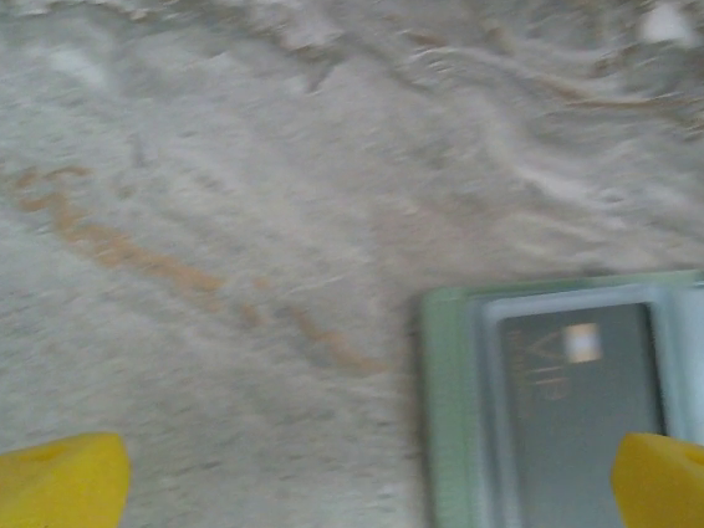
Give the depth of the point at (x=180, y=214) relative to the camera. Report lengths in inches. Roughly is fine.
About 6 in.

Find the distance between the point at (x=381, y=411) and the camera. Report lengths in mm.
About 144 mm.

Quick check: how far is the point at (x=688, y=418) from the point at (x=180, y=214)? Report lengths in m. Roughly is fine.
About 0.17 m.

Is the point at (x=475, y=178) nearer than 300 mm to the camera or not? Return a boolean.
True

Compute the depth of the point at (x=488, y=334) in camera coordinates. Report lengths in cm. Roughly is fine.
About 14 cm.

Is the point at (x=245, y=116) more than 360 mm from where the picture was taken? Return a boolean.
False

